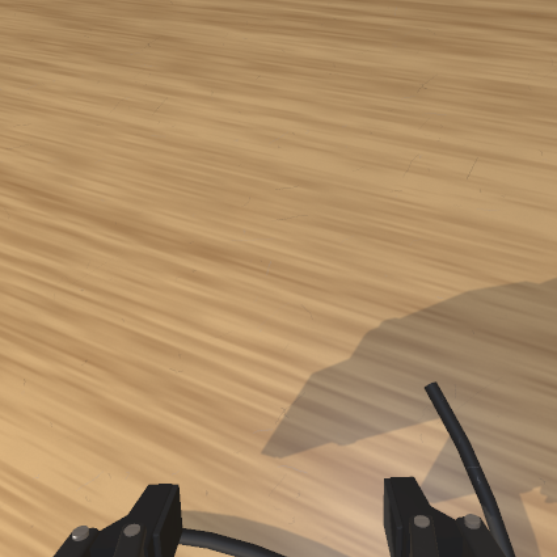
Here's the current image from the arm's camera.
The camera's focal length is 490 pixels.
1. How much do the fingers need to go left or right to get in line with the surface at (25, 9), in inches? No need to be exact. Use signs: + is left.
8
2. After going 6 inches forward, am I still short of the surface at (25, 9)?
yep
